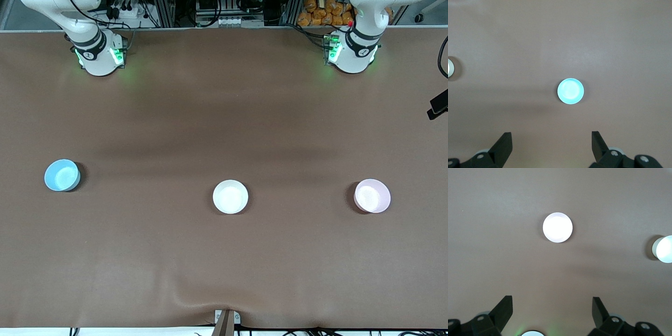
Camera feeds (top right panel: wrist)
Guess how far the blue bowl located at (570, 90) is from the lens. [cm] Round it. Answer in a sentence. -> The distance from the camera to the blue bowl located at (570, 90) is 66 centimeters.
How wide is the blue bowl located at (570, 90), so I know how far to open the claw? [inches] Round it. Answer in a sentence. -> Measured across, the blue bowl located at (570, 90) comes to 5 inches.
